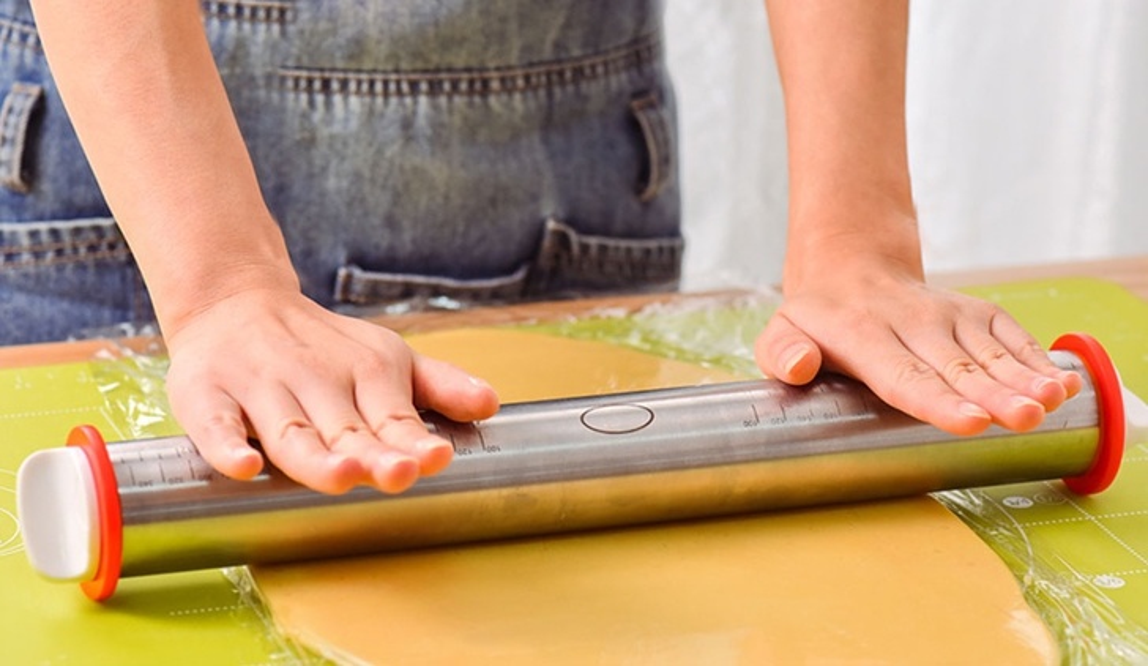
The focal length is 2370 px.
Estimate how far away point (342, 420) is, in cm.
84.9
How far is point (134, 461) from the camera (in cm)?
85.8
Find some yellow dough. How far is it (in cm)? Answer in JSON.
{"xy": [663, 568], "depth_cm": 87.8}
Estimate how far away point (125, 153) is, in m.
0.930
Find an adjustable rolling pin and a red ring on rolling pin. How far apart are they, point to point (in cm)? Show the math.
Adjustable rolling pin: at (554, 477), depth ≈ 88.8 cm
Red ring on rolling pin: at (103, 513), depth ≈ 83.9 cm
Gap in the image plane ≈ 15.9 cm
Depth gap = 88.8 - 83.9 = 4.9 cm
Straight-line distance = sqrt(gap in the image plane^2 + depth gap^2) = sqrt(15.9^2 + 4.9^2) = 16.6 cm
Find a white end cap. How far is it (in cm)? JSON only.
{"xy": [59, 513], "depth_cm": 84.9}
